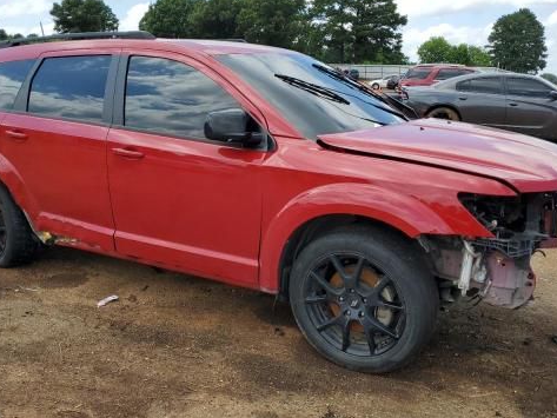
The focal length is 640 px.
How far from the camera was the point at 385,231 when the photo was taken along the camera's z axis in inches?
133

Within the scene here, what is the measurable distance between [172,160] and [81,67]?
1158 millimetres

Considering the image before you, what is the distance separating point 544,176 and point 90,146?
2.76 meters

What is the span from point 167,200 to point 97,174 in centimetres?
62

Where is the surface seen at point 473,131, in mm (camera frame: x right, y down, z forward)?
(1200, -478, 4023)

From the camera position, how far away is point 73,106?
4423mm

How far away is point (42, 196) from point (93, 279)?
0.76 meters

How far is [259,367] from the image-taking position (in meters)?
3.55

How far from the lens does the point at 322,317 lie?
11.9 feet

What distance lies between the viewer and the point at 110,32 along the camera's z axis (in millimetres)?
4691

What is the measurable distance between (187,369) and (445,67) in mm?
18455

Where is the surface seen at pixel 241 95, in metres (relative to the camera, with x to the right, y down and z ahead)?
(-0.21, -0.66, 3.75)

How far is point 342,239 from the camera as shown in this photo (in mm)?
3402

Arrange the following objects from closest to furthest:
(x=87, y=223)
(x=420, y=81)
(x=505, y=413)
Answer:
(x=505, y=413)
(x=87, y=223)
(x=420, y=81)

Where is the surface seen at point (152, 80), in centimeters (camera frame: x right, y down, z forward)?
(-81, -82, 411)

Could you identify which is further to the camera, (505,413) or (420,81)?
(420,81)

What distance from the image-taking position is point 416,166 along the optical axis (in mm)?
3244

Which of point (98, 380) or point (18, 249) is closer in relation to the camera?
point (98, 380)

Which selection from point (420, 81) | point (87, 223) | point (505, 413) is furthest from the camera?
point (420, 81)

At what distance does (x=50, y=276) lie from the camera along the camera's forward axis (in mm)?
4972

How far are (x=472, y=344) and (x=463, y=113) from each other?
9612 mm

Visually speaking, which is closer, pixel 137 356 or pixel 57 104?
pixel 137 356

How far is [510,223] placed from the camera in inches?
129
